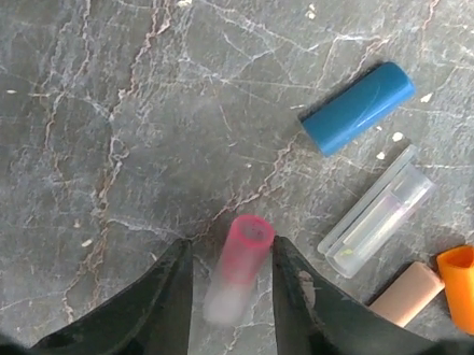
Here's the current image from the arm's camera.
How far back from the lens is the dark blue pen cap at (372, 98)? No need to be exact.
5in
Estimate the actual length of the dark blue pen cap at (372, 98). No need to be exact.
1in
Estimate the camera's range to the translucent pink pen cap at (251, 235). No need to be exact.
6in
Tell me if the dark blue pen cap at (372, 98) is wider than 1in.
nope
